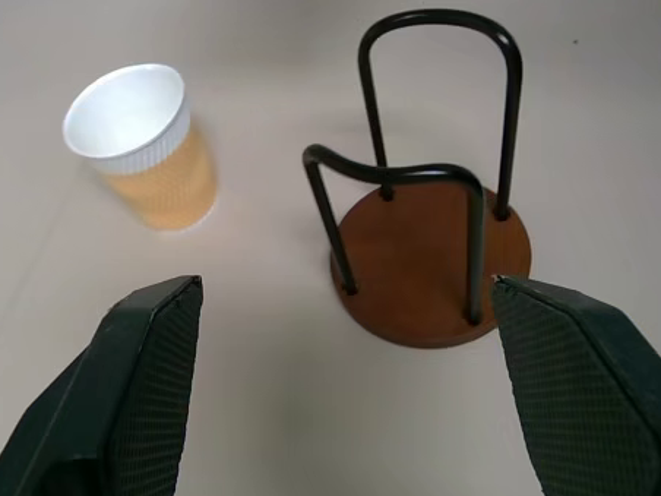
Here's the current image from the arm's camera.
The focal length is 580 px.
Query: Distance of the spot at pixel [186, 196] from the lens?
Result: Around 13.2 inches
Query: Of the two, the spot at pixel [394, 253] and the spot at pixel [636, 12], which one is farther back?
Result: The spot at pixel [636, 12]
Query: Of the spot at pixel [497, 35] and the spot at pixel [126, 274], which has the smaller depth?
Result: The spot at pixel [497, 35]
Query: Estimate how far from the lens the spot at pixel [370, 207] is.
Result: Around 12.8 inches
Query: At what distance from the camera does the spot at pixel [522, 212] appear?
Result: Around 12.6 inches
